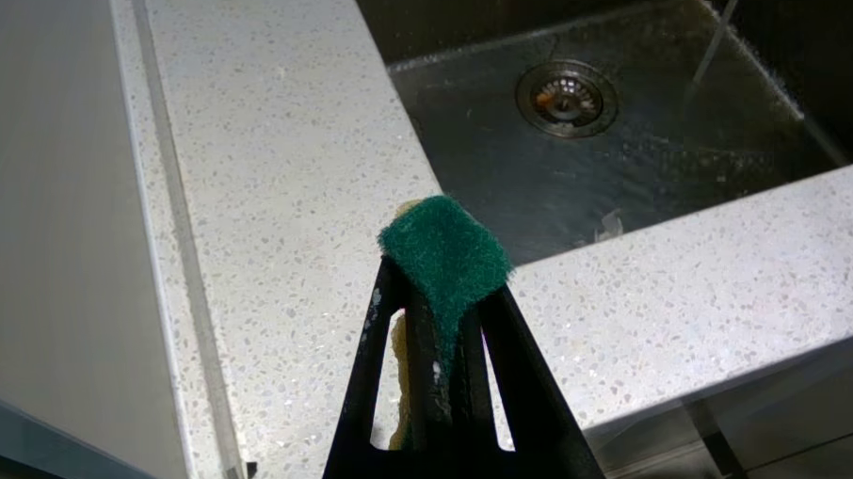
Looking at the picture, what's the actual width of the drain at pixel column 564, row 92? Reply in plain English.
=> Best guess: 117 mm.
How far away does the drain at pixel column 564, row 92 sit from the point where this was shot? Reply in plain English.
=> 720 mm, roughly.
